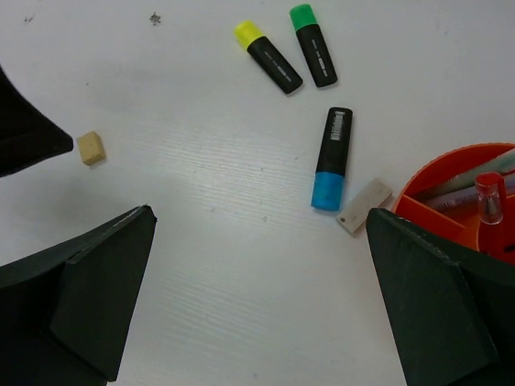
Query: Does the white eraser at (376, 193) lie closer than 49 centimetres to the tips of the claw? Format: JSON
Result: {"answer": true}
